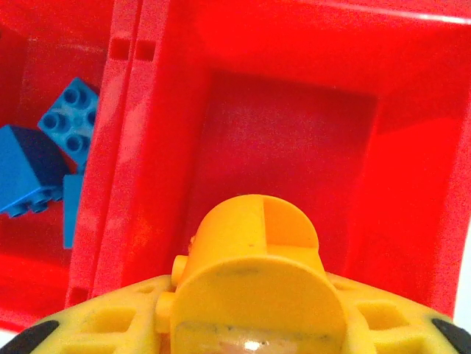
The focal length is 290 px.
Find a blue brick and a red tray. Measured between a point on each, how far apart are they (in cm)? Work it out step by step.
Blue brick: pixel (33, 167), depth: about 15.3 cm
Red tray: pixel (329, 107), depth: about 16.8 cm
Offset across the image: about 16.6 cm
Depth offset = 16.8 - 15.3 = 1.5 cm
Straight-line distance = sqrt(offset across the image^2 + depth offset^2) = sqrt(16.6^2 + 1.5^2) = 16.7 cm
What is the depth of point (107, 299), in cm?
7.3
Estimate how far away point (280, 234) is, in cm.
8.5
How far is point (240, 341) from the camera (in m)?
0.061
